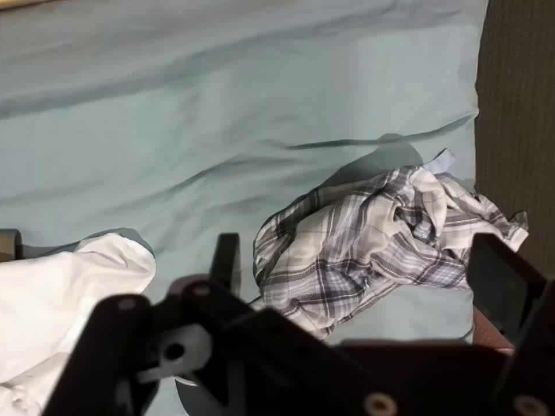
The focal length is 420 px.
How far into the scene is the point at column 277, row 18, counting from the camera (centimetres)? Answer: 46.5 cm
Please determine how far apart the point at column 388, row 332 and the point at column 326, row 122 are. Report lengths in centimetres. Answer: 39.8 cm
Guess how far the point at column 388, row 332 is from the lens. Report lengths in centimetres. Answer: 72.8 cm
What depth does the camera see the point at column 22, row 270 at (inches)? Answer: 19.0 in
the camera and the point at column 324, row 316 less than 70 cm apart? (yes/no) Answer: yes
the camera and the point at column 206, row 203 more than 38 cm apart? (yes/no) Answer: yes
